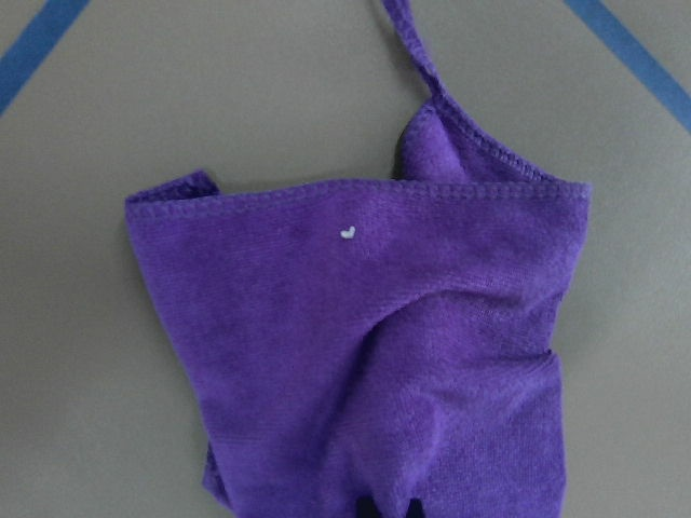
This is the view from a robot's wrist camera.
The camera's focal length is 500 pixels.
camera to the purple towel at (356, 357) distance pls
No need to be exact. 17cm
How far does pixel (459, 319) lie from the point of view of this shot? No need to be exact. 17cm
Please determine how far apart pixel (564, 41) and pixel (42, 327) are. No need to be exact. 22cm
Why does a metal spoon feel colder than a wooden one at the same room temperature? Metal conducts heat away from your hand faster than wood does.
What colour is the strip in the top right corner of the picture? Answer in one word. Blue
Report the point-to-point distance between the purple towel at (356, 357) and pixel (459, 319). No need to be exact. 4cm
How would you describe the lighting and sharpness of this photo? Dim and slightly soft
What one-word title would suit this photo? Cloth
